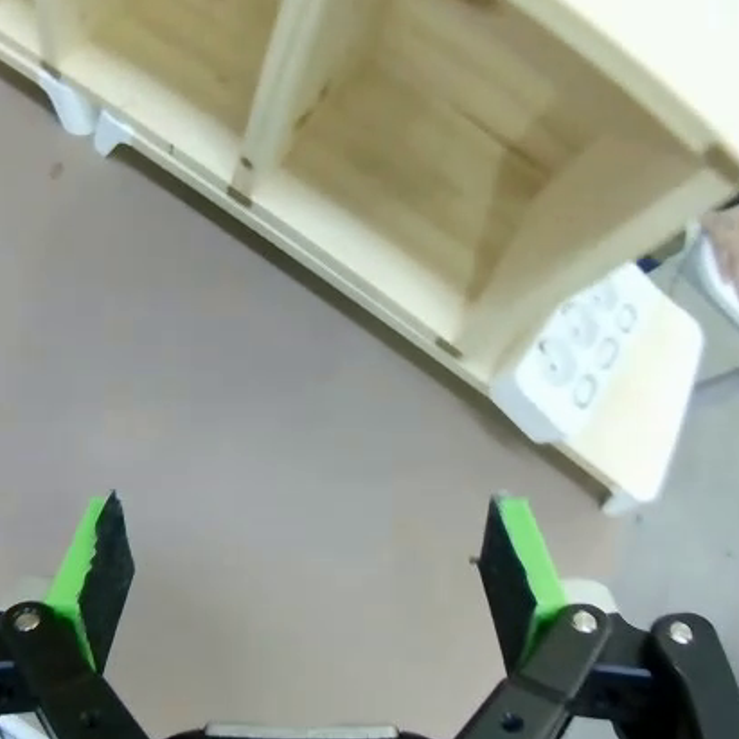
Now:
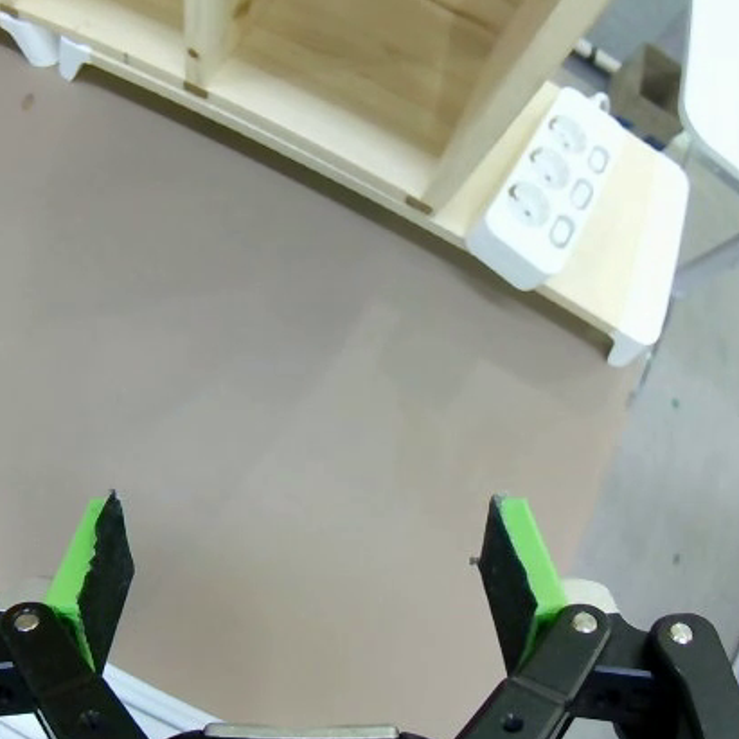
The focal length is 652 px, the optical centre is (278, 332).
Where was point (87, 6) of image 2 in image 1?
[135, 82]
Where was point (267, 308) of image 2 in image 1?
[281, 430]
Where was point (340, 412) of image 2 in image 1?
[342, 543]
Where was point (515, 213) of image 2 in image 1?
[541, 366]
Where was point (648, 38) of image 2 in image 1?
hidden
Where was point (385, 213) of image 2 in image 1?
[411, 347]
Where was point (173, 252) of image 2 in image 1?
[192, 360]
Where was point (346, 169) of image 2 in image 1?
[381, 302]
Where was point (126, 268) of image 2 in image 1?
[142, 370]
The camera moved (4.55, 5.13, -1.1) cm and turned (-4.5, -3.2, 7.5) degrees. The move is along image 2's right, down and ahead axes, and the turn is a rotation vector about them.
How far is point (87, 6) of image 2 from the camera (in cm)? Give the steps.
In image 1: (135, 82)
Lens distortion: too large to triangulate
Depth by eye ≈ 47.5 cm
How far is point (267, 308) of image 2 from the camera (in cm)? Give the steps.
In image 1: (281, 430)
Lens distortion: small
Without the rotation = (281, 430) rotated by (4.5, 3.2, -7.5) degrees = (327, 375)
Parallax in y = 375 − 308 = 67 px
Pixels from centre = 375 − 332 = 43 px
Depth = (focal length × move down − pixels from centre × move ahead) ÷ parallax = (652 × 5.13 − 43 × (-1.1)) ÷ 67 = (3344.76 − (-47.3)) ÷ 67 = 3392.06 ÷ 67 = 50.6 cm
